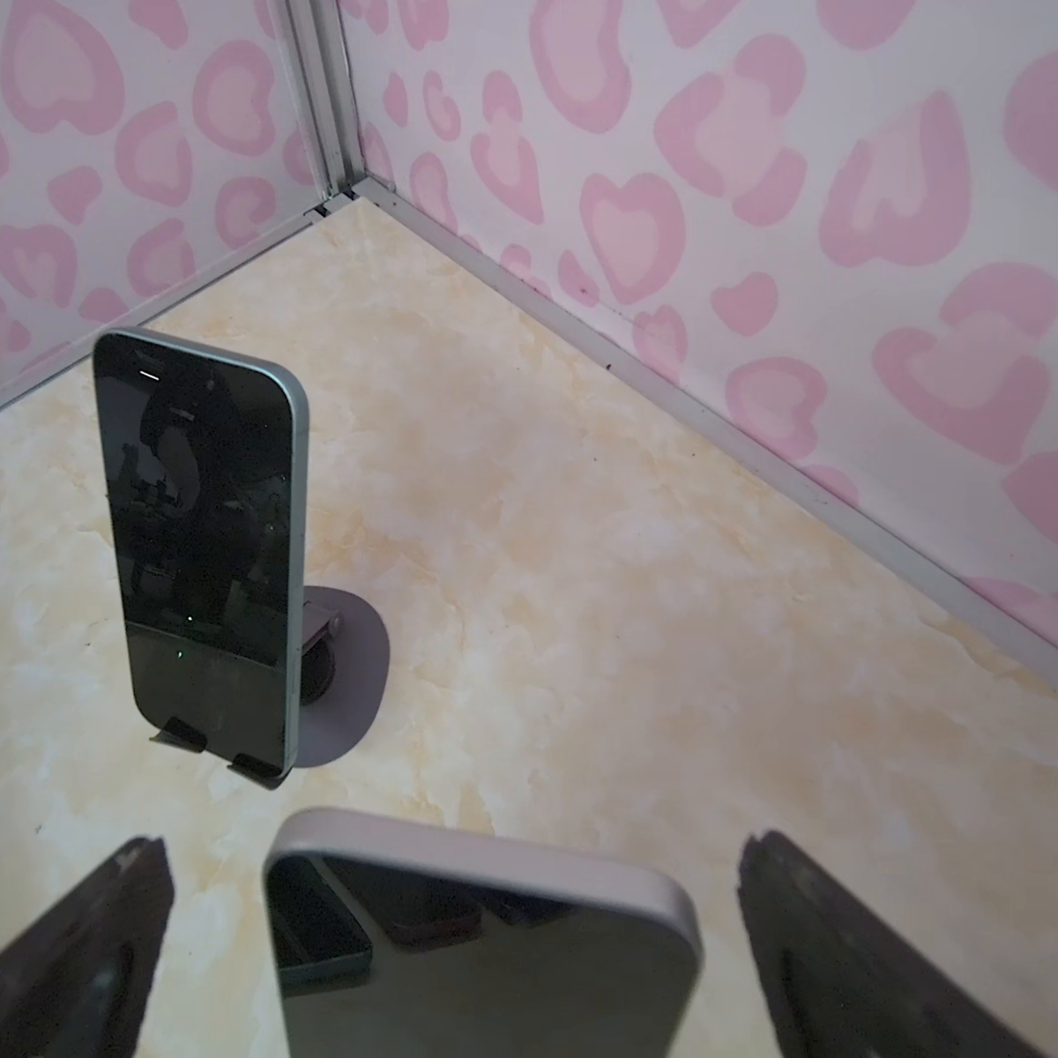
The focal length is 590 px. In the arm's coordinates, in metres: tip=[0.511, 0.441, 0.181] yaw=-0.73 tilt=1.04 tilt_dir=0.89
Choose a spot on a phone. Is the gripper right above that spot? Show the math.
Phone: at (488, 954)
Going straight down, the gripper lands at: (452, 870)
Gap right in the image ≈ 0.005 m
Gap up in the image ≈ -0.010 m
Image right, in the arm's axes = (cos(yaw), sin(yaw)) = (cos(-0.73), sin(-0.73)) = (0.745, -0.667)
Image up, in the arm's axes = (-sin(yaw), cos(yaw)) = (0.667, 0.745)
Move = gap right · image right + gap up · image up = 0.005 · (0.745, -0.667) + (-0.010) · (0.667, 0.745) = (-0.003, -0.011) m
New position = tip + move = (0.511, 0.441) + (-0.003, -0.011) = (0.508, 0.430) m
Length of the move = √((-0.003)² + (-0.011)²) = 0.011 m
Lined up (within 0.02 m)? 0.011 < 0.02, so yes
